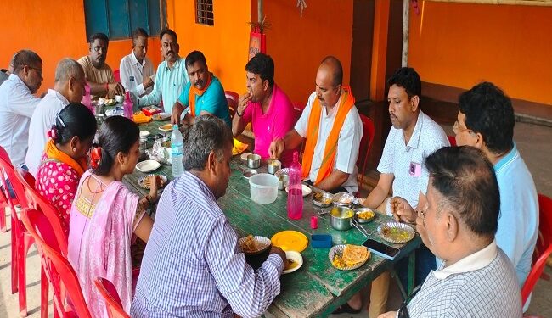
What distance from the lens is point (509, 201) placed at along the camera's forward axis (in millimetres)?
2059

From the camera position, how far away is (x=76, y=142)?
267 centimetres

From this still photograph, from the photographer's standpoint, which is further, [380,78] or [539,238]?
[380,78]

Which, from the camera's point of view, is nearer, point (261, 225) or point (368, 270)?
point (368, 270)

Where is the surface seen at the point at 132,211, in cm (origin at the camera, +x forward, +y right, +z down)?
(225, -68, 25)

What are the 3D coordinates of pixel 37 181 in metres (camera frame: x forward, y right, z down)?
(2.71, -1.36, 0.13)

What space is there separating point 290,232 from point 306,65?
4.95m

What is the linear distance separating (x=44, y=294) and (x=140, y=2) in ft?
18.4

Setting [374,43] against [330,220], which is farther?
[374,43]

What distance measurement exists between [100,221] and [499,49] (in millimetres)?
7560

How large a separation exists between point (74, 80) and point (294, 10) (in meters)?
3.77

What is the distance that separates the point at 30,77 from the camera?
3.94 metres

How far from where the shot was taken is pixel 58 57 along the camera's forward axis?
693 cm

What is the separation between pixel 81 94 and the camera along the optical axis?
12.2 feet

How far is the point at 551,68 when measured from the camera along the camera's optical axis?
739cm

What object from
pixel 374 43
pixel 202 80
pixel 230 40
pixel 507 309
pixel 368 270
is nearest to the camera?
pixel 507 309

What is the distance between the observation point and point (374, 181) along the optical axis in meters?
5.10

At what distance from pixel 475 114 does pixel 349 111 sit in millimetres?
1209

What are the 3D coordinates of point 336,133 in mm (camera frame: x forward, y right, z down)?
(3363, 430, -181)

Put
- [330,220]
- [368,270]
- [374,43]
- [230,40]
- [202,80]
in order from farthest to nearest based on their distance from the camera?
[374,43] > [230,40] > [202,80] > [330,220] > [368,270]

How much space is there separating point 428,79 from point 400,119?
6.64 meters

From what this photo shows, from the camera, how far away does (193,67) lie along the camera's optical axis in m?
4.14

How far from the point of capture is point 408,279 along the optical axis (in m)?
2.61
